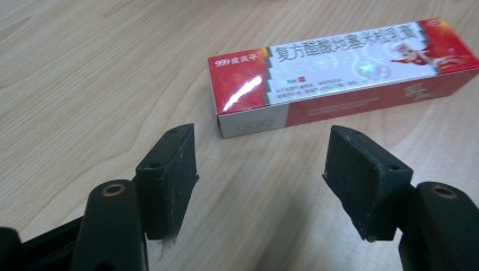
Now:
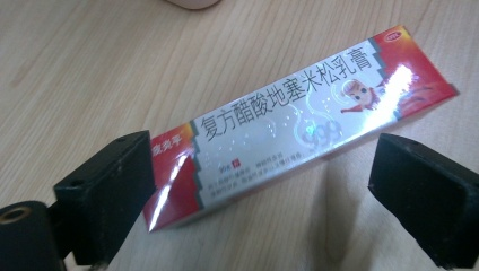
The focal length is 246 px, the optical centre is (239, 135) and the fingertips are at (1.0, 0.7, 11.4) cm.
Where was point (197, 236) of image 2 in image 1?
[245, 147]
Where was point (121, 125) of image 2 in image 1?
[192, 57]
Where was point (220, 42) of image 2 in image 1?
[287, 19]
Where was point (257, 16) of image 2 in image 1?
[320, 7]
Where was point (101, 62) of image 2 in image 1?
[184, 13]
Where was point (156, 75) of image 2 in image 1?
[230, 29]
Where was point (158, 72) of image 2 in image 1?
[232, 28]
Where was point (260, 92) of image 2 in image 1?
[327, 39]
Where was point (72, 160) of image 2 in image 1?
[142, 75]
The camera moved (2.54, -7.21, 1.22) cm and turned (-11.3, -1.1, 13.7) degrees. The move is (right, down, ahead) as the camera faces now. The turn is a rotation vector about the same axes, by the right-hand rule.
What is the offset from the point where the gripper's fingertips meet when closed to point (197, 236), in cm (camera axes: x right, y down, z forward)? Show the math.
In image 1: (245, 147)
Lens distortion: small
With the camera's turn undone = (245, 147) rotated by (11.3, 1.1, -13.7) degrees = (247, 96)
Shift in y = 96 - 236 = -140 px
Pixels from centre = 96 - 135 = -39 px
Depth = (focal length * move down - pixels from centre * move ahead) / shift = (246 * (-7.21) - (-39) * 1.22) / (-140) = (-1773.66 - (-47.58)) / (-140) = -1726.08 / (-140) = 12.3 cm
Right of the camera = (x - centre x) * depth / focal length = (197 - 239) * 12.3 / 246 = -2.1 cm
Down from the camera = (y - centre y) * depth / focal length = (236 - 135) * 12.3 / 246 = 5.1 cm
Offset = (right, down, depth) - fingertips = (-2.1, 5.1, 12.3) - (1.0, 0.7, 11.4) = (-3.1, 4.4, 0.9) cm
Would the fingertips close on that exact spot? no
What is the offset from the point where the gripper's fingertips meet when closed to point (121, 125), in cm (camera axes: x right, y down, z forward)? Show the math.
In image 1: (192, 57)
Lens distortion: small
With the camera's turn undone = (192, 57) rotated by (11.3, 1.1, -13.7) degrees = (169, 15)
Shift in y = 15 - 125 = -110 px
Pixels from centre = 15 - 135 = -120 px
Depth = (focal length * move down - pixels from centre * move ahead) / shift = (246 * (-7.21) - (-120) * 1.22) / (-110) = (-1773.66 - (-146.4)) / (-110) = -1627.26 / (-110) = 14.8 cm
Right of the camera = (x - centre x) * depth / focal length = (121 - 239) * 14.8 / 246 = -7.1 cm
Down from the camera = (y - centre y) * depth / focal length = (125 - 135) * 14.8 / 246 = -0.6 cm
Offset = (right, down, depth) - fingertips = (-7.1, -0.6, 14.8) - (1.0, 0.7, 11.4) = (-8.1, -1.3, 3.4) cm
Would the fingertips close on that exact spot? no
